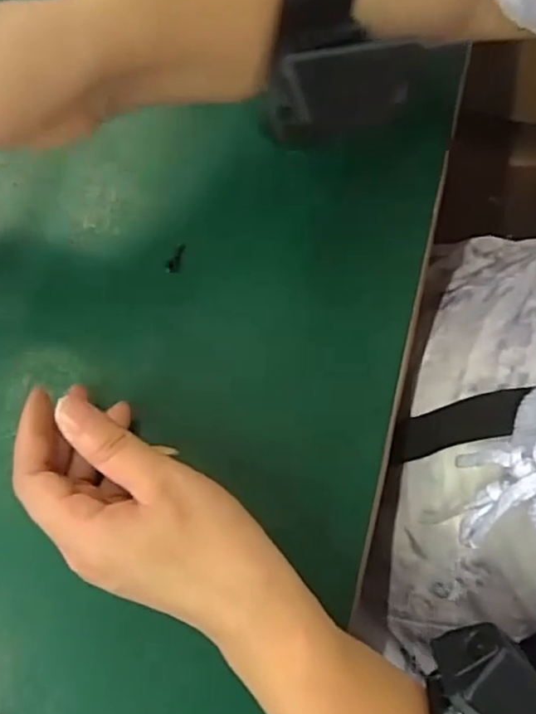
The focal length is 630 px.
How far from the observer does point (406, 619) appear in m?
0.364

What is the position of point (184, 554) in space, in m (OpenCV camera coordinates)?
(-0.032, 0.071, 0.217)

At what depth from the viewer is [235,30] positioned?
0.257 metres

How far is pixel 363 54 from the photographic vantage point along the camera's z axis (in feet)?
0.923

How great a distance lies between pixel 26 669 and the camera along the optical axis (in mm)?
264

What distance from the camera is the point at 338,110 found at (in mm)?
281

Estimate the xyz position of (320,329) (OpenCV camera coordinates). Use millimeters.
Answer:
(26, -14, 390)

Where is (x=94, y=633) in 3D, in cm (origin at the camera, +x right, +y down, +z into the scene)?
(-8.7, 13.6, 28.6)

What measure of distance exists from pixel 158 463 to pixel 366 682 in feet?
0.366

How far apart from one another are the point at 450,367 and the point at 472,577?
111 millimetres

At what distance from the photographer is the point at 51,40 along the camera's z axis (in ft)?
0.718

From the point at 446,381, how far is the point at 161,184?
192 millimetres

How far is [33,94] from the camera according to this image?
8.88 inches

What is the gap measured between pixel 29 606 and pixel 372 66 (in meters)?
0.288

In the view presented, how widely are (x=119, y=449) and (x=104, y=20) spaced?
0.155 meters

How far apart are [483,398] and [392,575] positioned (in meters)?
0.115

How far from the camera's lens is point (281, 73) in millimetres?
265

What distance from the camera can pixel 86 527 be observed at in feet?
0.724
